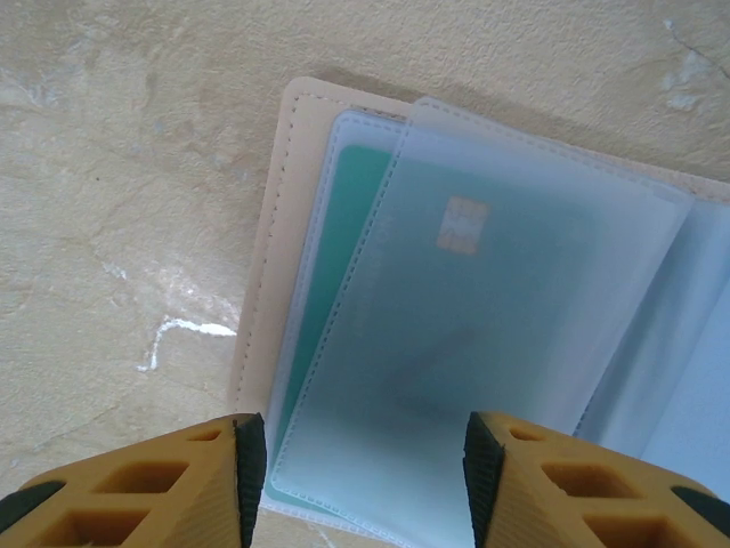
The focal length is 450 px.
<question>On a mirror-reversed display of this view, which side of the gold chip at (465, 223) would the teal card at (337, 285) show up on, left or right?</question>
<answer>right</answer>
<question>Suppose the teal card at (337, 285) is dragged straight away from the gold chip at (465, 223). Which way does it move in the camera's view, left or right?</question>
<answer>left</answer>
